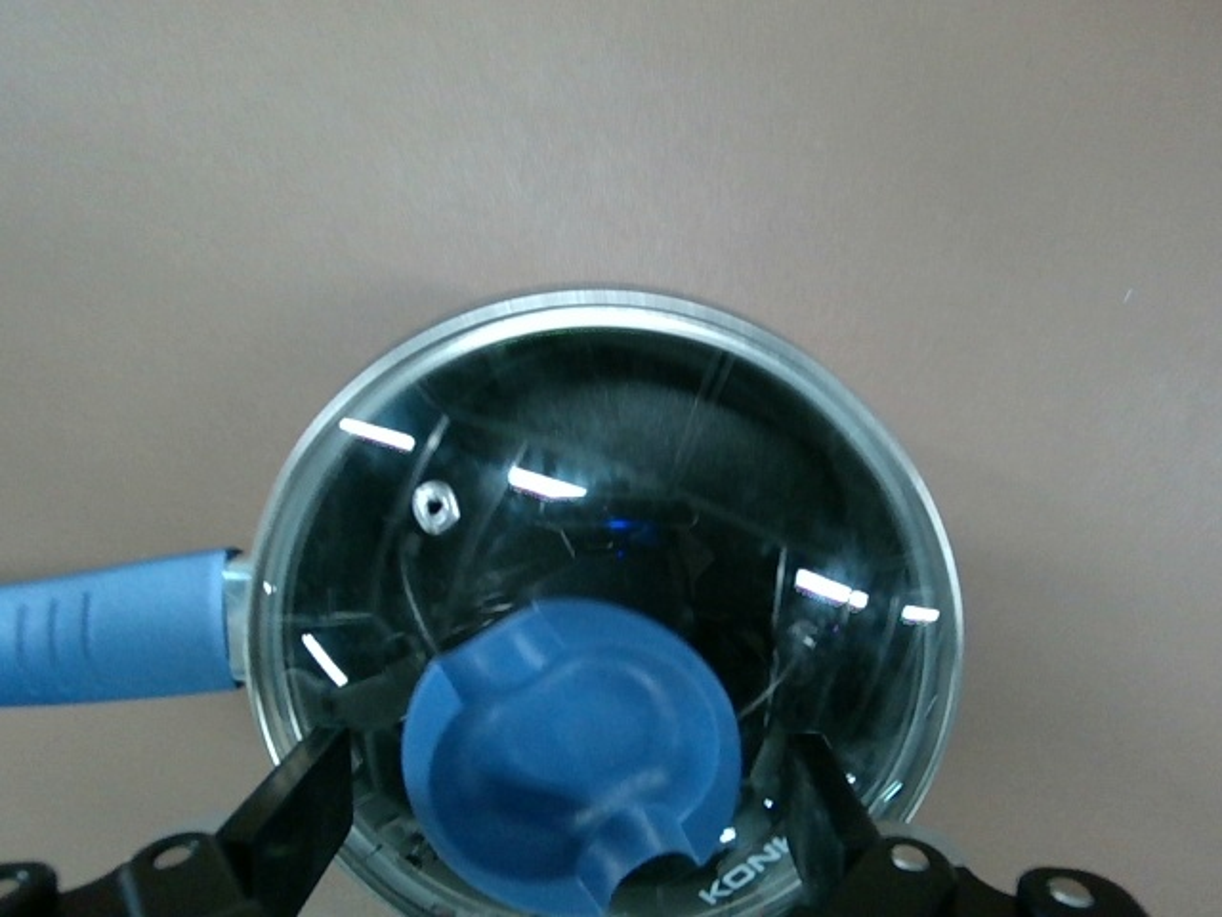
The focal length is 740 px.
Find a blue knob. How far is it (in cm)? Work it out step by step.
Pixel: (569, 767)
Edges: (425, 834), (717, 680)
Apparent size = √((717 - 425)² + (834 - 680)²) = 330 px
True size ≈ 6.0 cm
Distance from the camera = focal length × true size / apparent size = 740 × 6.0 / 330 = 13.5 cm
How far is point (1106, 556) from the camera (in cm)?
26.0
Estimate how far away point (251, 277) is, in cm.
25.6
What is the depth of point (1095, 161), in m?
0.241
